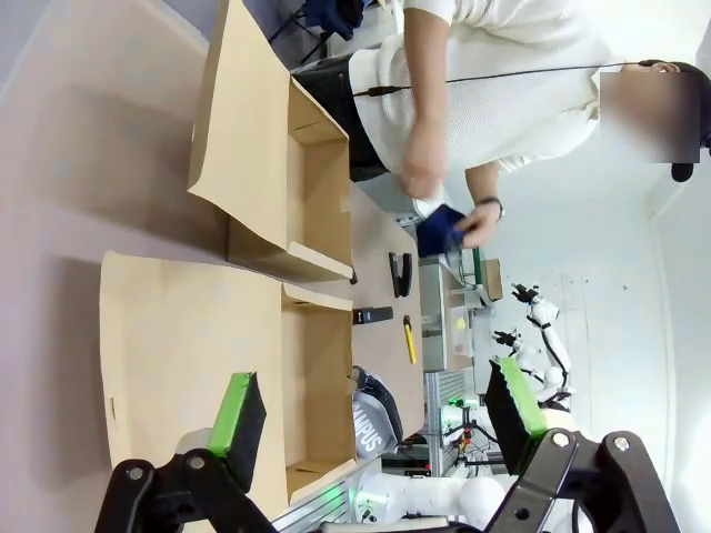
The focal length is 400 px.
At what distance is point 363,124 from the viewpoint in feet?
2.74

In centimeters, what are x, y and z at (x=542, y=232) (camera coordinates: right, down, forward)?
(173.9, -36.9, 346.1)

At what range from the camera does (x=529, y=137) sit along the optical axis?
0.79 m

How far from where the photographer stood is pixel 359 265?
0.85m

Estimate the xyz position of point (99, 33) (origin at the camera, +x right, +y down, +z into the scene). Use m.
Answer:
(-0.264, -0.246, 0.303)

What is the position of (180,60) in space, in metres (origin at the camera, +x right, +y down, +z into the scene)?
(-0.215, -0.261, 0.417)

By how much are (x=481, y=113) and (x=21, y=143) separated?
2.529ft

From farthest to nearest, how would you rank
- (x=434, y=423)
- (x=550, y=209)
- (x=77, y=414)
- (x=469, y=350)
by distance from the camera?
1. (x=550, y=209)
2. (x=469, y=350)
3. (x=434, y=423)
4. (x=77, y=414)

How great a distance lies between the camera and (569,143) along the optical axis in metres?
0.78

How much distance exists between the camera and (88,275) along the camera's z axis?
0.979ft

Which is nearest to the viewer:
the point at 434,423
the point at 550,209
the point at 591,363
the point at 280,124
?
the point at 280,124

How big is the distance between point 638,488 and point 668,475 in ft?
12.57

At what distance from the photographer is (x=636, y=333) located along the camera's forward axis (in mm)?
2850

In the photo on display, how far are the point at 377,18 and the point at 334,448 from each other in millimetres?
2508

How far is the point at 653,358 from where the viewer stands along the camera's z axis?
271.7 cm

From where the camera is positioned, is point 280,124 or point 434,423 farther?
point 434,423

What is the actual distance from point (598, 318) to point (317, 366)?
10.736ft

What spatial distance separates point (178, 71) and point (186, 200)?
0.540 ft

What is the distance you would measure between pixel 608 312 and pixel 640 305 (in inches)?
12.56

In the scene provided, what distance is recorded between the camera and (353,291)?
80.9cm

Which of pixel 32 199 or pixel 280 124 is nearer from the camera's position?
pixel 32 199

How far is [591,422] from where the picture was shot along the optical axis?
280.8cm

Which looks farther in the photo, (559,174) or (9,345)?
(559,174)
